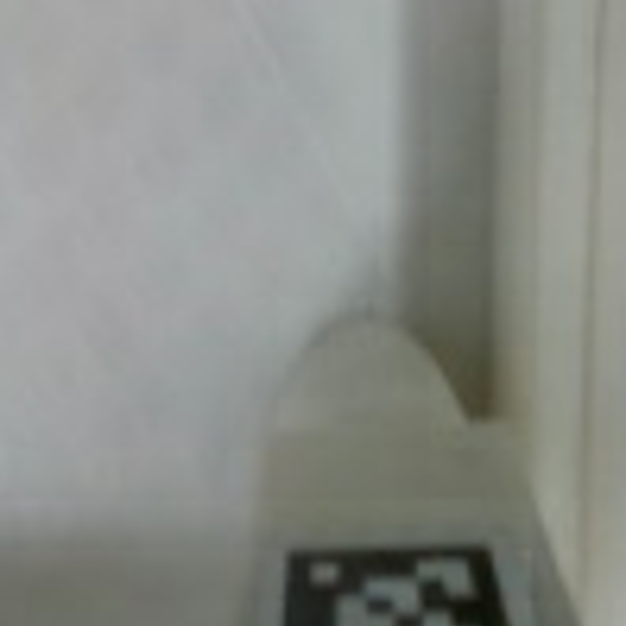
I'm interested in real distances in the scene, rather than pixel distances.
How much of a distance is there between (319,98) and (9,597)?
6.4 centimetres

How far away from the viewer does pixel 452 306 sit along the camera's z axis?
15.3cm

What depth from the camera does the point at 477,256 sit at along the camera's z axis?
0.500 ft

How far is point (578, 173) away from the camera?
12.7cm

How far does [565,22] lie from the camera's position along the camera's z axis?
0.125 meters

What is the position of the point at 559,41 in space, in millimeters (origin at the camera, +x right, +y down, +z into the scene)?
(31, -19, 125)

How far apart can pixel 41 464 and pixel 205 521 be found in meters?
0.025

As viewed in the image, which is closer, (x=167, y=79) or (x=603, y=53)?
(x=603, y=53)

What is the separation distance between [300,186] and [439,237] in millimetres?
22

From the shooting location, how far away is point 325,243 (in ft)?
0.498

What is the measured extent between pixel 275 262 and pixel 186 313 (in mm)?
14

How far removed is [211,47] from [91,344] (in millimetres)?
31

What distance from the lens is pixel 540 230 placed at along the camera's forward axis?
12.8cm

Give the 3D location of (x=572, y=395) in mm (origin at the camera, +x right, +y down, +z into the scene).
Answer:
(34, 6, 130)

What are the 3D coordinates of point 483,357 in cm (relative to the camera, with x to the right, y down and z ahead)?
(2.6, 0.4, 15.4)

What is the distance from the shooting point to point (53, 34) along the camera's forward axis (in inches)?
5.80

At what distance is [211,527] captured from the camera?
0.507 ft

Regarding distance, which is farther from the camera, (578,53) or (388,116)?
(388,116)

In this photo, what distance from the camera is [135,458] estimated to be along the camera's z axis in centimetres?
15.3

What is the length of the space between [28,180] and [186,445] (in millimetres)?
32
